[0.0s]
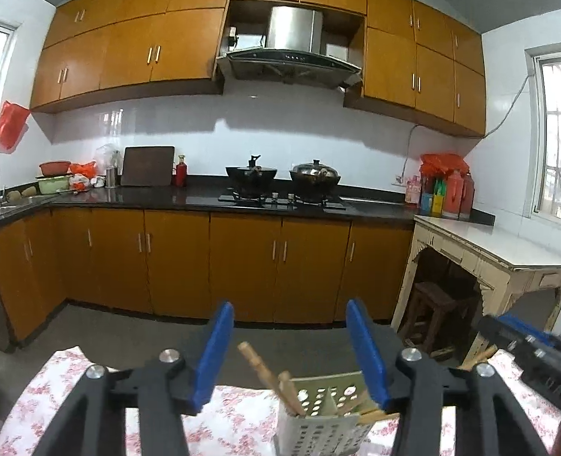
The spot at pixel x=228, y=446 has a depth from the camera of 0.29 metres.
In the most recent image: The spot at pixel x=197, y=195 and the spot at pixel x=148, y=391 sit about 1.57 metres from each other.
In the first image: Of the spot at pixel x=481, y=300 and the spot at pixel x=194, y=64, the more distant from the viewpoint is the spot at pixel x=194, y=64.
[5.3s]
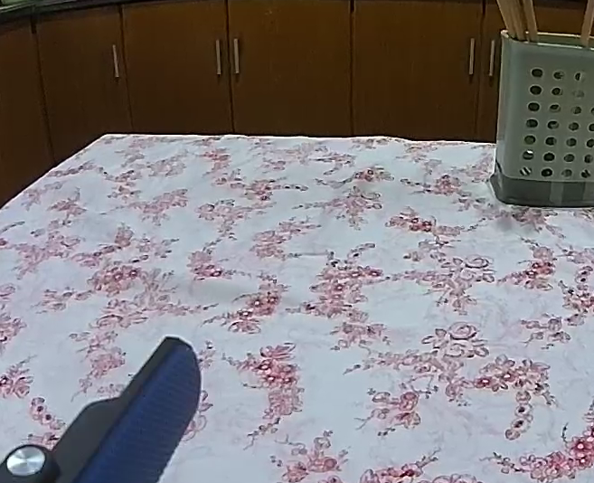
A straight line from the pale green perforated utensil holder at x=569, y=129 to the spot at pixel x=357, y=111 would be 1.26 metres long.
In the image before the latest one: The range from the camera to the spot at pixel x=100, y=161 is 1.66 metres.
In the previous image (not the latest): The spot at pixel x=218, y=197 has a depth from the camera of 1.54 metres.
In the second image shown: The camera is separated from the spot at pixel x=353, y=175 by 0.53 metres.
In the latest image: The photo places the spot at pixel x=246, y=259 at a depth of 0.41 metres.
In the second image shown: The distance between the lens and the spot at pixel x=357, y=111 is 1.64 metres.
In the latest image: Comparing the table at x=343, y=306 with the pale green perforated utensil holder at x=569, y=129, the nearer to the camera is the table.
